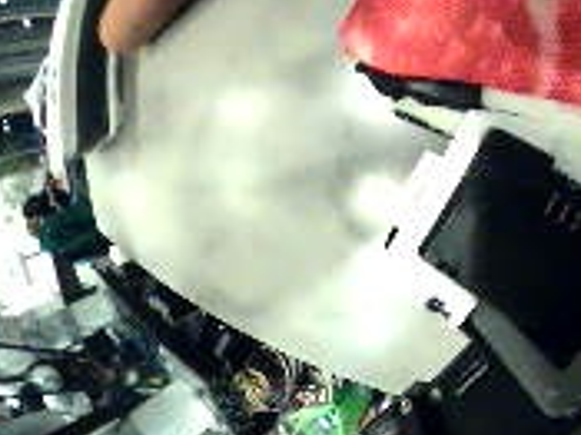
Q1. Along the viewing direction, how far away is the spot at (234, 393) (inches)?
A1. Looking through the camera, the spot at (234, 393) is about 14.9 in away.

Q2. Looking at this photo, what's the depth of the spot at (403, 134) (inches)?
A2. The distance between the lens and the spot at (403, 134) is 5.3 in.

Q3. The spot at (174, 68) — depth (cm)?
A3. The camera sees the spot at (174, 68) at a depth of 26.2 cm.

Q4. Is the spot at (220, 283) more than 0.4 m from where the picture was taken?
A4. no

